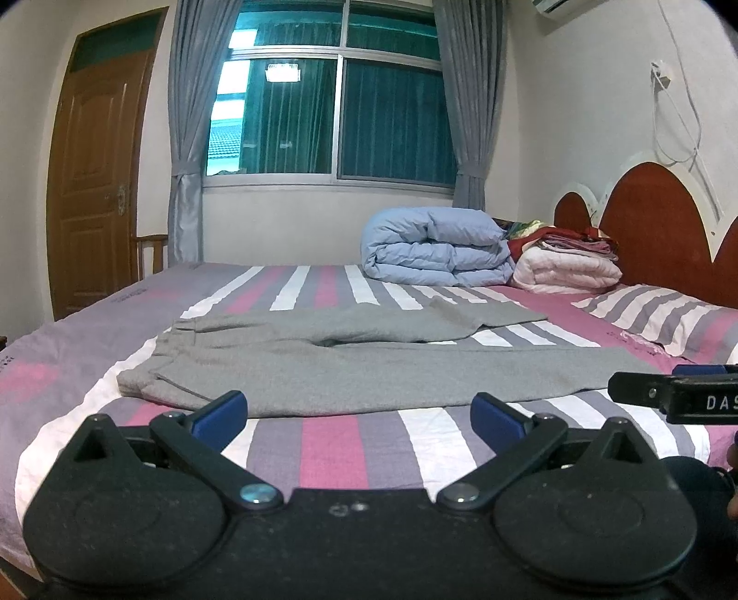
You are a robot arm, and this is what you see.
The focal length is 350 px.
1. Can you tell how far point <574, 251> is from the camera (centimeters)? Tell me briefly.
Roughly 112.5 centimetres from the viewpoint.
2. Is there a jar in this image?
no
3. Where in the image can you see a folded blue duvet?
<434, 254>
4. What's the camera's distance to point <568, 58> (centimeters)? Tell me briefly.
Looks like 127.9 centimetres.
